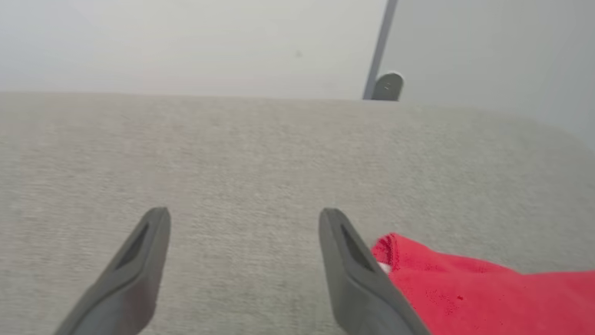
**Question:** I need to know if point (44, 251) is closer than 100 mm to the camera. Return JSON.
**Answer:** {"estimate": false}

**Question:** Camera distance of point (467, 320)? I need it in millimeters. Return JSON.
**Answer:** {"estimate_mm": 191}

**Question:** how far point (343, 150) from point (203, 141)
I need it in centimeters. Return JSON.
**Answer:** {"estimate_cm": 11.5}

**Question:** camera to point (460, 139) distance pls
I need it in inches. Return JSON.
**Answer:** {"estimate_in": 14.2}

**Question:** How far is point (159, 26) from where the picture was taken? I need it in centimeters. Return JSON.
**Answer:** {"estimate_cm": 48.1}

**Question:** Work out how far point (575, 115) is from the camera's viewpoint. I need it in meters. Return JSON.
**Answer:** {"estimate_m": 0.647}

